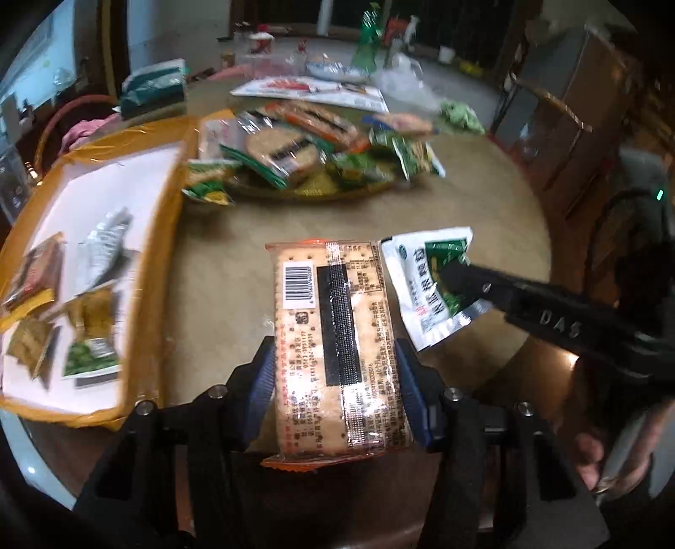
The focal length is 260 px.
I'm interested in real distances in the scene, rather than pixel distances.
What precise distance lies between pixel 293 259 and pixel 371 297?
0.04 metres

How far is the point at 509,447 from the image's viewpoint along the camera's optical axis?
0.05 metres

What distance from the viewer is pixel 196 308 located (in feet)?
0.58

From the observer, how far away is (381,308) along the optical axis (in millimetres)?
127

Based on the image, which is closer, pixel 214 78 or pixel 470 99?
pixel 214 78

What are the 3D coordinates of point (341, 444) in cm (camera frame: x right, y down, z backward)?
(0.3, 6.9, -9.3)

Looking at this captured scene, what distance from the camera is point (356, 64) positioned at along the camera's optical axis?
0.66 meters

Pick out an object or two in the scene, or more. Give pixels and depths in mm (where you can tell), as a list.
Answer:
- green bottle (369,42)
- flat printed bag (312,91): 430 mm
- yellow-rimmed box (156,220): 132 mm
- cracker pack (338,346): 115 mm

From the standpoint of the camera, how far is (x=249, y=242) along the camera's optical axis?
8.72 inches

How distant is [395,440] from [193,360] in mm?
140

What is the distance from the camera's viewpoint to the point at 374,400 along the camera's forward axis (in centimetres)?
10.2

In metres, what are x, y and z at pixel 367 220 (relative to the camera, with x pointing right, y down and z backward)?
(0.033, -0.060, -0.260)

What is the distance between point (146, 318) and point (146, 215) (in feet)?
0.41

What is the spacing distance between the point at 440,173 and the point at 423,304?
207mm

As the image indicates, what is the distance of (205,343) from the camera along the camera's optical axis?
0.17 meters

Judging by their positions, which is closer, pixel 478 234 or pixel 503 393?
pixel 503 393

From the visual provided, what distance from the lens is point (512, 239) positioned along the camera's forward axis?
0.956 feet

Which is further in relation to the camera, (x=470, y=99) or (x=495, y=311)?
(x=470, y=99)
